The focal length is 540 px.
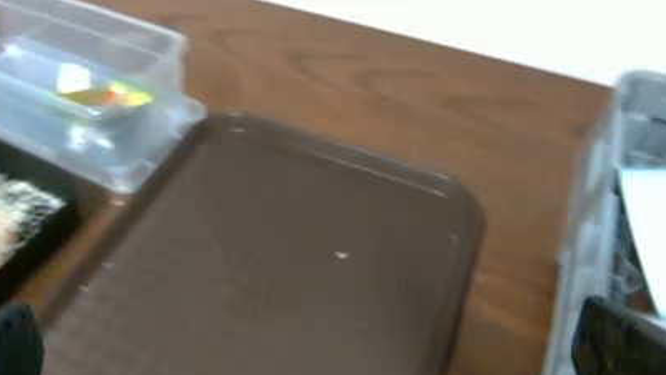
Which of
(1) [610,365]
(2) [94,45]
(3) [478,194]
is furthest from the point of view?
(2) [94,45]

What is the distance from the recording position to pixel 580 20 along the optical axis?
59.1cm

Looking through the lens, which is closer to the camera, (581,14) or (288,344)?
(288,344)

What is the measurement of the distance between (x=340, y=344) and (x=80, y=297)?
0.705 feet

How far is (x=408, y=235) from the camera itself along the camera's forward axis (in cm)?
48.5

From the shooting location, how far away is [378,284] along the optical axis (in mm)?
454

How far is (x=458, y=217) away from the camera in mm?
498

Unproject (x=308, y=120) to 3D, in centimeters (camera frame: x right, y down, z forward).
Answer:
(-2.7, -7.2, 58.2)

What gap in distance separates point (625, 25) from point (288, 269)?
43.5 cm

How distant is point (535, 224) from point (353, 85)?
0.25 metres

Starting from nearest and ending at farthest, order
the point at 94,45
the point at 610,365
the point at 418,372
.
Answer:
the point at 610,365, the point at 418,372, the point at 94,45

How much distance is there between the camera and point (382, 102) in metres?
0.60

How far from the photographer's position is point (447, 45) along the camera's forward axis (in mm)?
674

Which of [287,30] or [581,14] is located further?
[287,30]

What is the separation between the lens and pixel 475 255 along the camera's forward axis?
475 mm

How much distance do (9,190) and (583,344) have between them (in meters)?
0.54

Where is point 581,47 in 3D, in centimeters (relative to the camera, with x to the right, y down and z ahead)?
(27.7, -15.7, 61.1)

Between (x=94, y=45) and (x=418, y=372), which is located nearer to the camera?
(x=418, y=372)

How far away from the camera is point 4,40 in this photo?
638 mm

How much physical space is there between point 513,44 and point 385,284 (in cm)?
35.2

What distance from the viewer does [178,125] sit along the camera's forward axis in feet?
1.82

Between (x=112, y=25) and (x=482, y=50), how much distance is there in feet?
1.41

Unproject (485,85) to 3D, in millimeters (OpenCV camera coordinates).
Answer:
(174, -117, 625)
